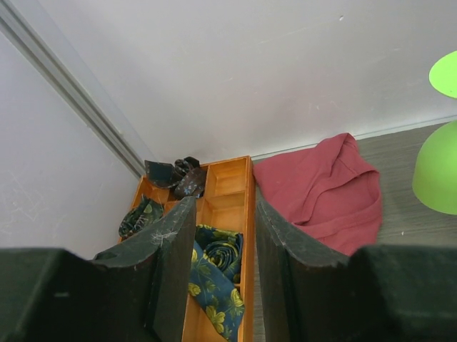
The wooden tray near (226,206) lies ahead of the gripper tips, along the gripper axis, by 21.2 cm.
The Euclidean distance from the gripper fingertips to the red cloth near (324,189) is 36.5 cm.
